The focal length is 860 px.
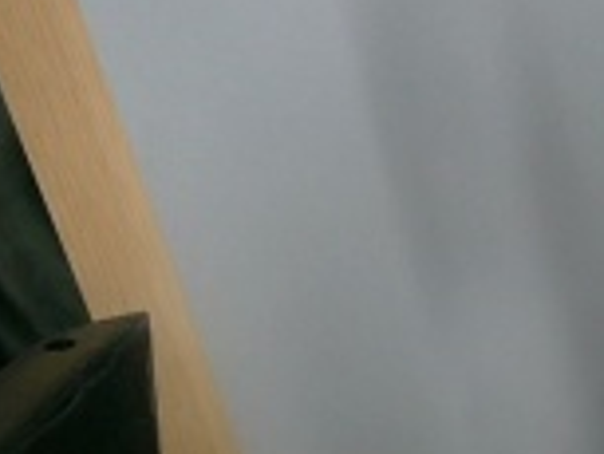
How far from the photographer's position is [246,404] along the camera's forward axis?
0.609ft

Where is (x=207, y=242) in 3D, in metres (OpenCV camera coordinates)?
(-0.019, 0.004, 0.181)

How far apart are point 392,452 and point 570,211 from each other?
0.06m

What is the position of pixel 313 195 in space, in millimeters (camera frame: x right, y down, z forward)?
(3, -6, 173)

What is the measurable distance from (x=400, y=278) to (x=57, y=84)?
0.08m

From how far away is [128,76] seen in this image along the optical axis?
0.585ft

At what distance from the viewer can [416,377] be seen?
17.5cm

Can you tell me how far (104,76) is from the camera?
180 millimetres

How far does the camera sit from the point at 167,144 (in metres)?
0.18

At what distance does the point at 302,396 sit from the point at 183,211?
0.150ft

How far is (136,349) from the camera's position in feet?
0.27

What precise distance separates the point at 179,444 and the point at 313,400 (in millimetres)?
33

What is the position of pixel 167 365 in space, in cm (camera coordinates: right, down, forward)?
(-2.8, 3.0, 18.9)

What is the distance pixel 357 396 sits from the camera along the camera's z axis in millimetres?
179

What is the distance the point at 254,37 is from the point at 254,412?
0.253 ft

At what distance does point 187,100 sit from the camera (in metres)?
0.18

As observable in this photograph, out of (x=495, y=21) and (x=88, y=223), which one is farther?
(x=88, y=223)

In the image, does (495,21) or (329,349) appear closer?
(495,21)

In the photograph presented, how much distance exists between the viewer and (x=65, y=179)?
7.36 inches

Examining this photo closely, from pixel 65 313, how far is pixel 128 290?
0.08 meters
